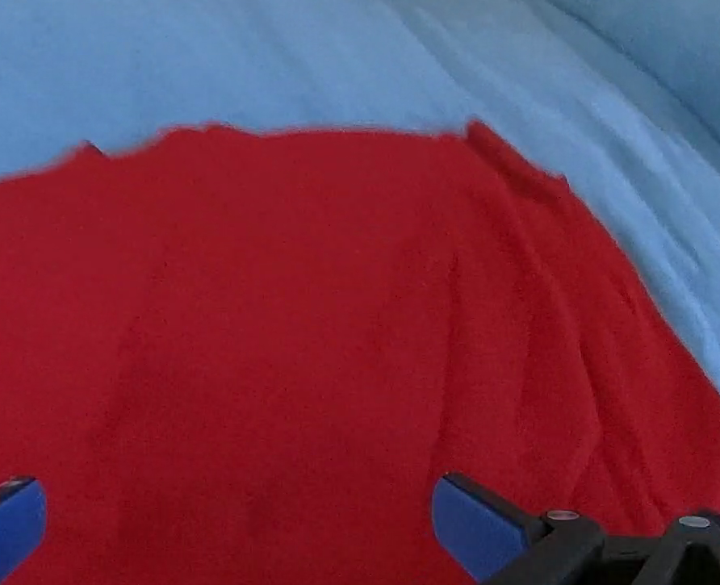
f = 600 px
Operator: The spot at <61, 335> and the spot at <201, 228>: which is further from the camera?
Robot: the spot at <201, 228>
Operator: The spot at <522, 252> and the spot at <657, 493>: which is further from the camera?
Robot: the spot at <522, 252>
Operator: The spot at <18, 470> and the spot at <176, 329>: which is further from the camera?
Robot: the spot at <176, 329>
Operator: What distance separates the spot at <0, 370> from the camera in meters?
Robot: ~0.206 metres
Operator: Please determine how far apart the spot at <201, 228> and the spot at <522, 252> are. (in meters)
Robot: ~0.159 metres
